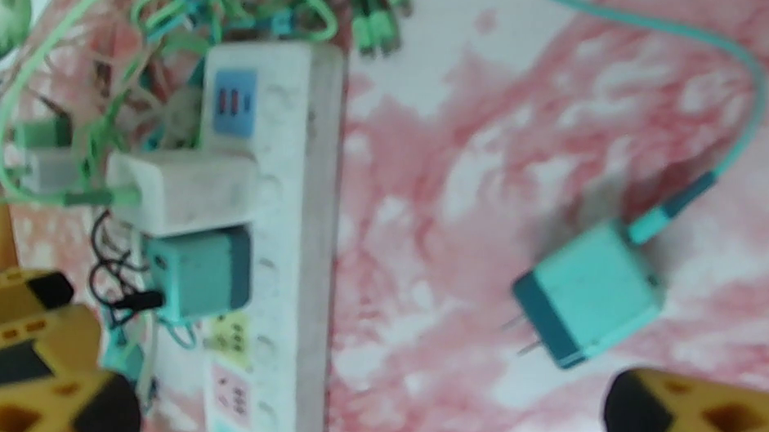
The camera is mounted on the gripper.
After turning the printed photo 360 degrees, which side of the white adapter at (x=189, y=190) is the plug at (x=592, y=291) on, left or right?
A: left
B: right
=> B
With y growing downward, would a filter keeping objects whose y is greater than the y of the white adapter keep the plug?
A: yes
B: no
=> A
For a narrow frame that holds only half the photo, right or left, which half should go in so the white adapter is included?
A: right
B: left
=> B
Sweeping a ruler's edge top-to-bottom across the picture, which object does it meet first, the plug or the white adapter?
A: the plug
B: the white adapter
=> B
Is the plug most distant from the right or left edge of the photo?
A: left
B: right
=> A
